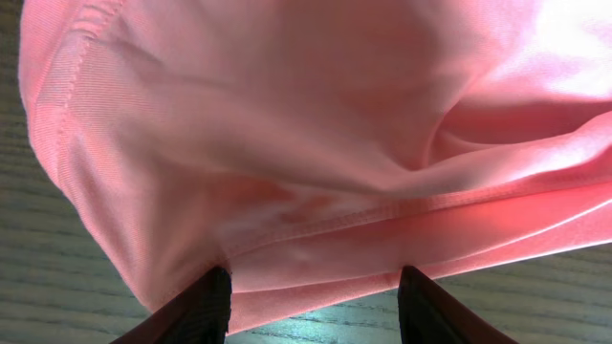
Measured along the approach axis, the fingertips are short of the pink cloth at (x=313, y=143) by 1.5 cm.
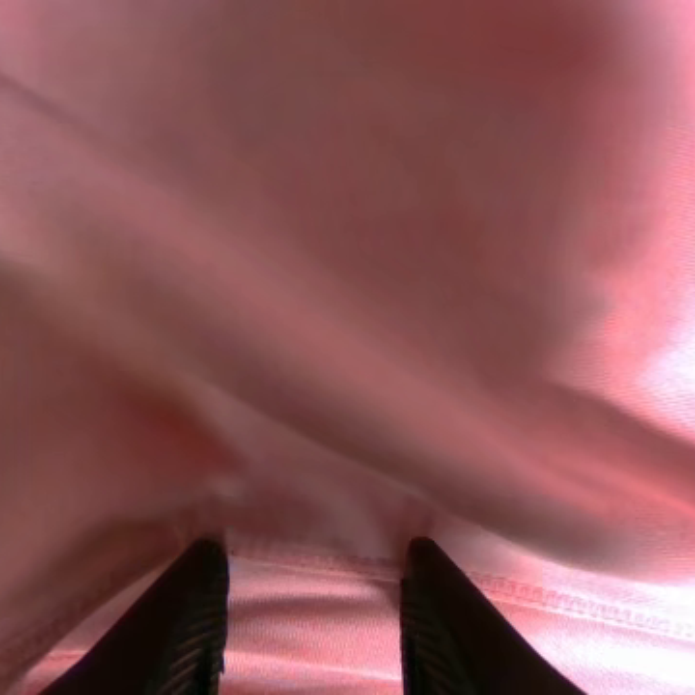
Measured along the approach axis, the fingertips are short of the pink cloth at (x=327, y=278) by 1.3 cm.
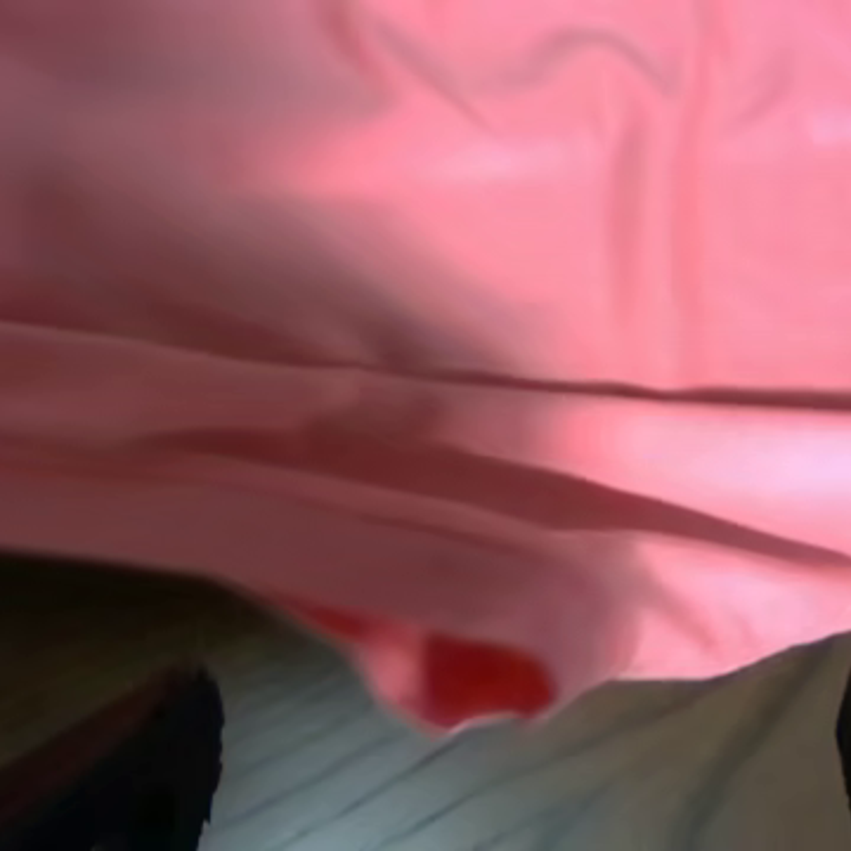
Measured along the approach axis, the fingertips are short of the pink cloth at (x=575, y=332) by 10.7 cm.
